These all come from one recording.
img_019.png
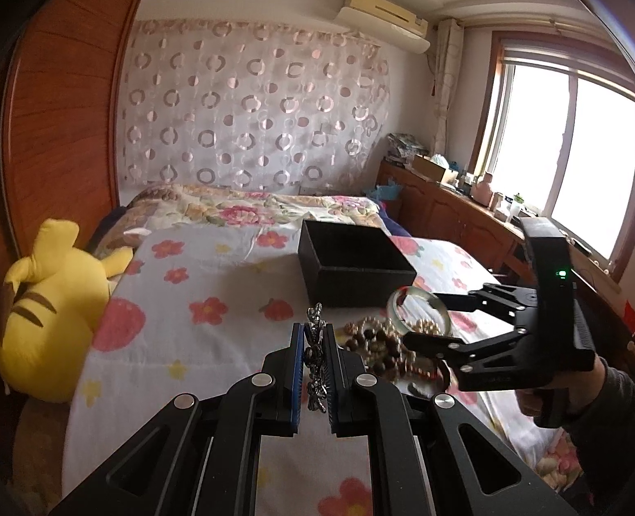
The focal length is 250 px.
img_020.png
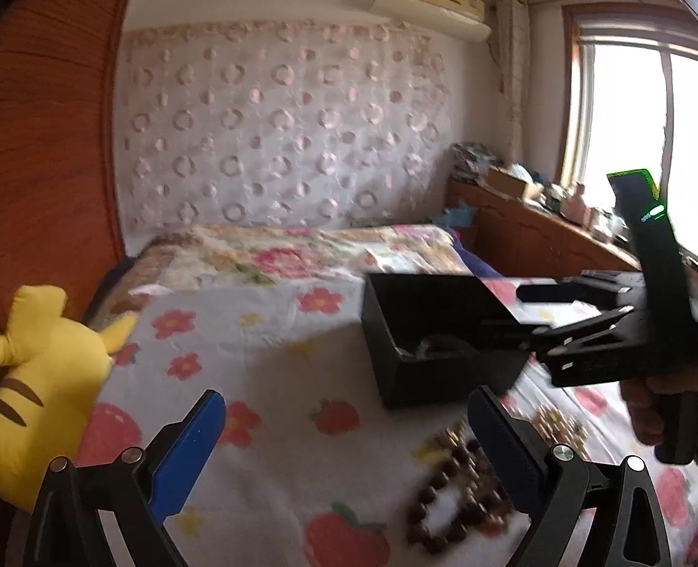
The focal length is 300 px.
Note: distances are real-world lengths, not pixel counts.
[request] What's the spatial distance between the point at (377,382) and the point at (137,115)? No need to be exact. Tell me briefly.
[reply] Somewhere around 218 cm.
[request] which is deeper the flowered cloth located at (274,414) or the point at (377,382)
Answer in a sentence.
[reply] The point at (377,382), it's more distant.
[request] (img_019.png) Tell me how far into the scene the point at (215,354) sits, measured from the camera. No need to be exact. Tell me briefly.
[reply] 21 cm from the camera.
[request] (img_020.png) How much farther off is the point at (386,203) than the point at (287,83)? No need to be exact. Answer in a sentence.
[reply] It's 55 cm deeper.
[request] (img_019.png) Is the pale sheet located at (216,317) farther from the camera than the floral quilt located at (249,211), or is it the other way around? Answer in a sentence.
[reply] The floral quilt is farther.
